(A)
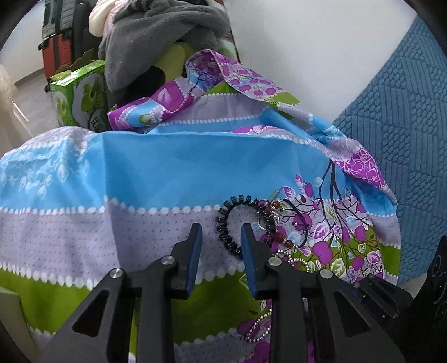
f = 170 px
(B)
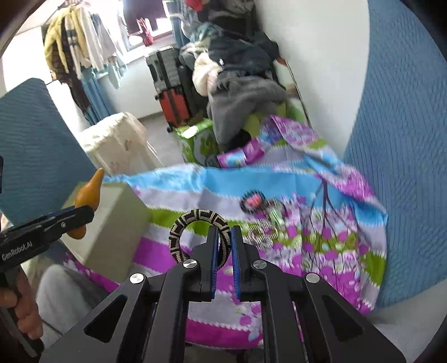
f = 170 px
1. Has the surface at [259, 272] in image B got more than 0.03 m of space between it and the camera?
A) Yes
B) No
A
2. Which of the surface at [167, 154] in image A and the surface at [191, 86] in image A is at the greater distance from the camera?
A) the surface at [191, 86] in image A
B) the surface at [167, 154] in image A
A
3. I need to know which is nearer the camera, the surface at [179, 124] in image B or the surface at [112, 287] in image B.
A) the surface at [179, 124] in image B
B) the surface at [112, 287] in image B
B
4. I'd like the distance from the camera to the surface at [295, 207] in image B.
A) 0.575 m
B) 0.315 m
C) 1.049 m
B
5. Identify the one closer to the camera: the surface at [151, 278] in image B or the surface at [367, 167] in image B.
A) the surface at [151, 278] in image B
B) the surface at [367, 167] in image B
A
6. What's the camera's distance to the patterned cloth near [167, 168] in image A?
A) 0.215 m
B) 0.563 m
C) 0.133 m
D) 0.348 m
C
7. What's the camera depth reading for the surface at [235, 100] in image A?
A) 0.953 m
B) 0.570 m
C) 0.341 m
C
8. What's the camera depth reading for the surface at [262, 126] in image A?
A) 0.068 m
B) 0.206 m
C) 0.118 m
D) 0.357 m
B
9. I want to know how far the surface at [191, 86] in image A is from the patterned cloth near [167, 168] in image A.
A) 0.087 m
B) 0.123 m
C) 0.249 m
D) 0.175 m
C
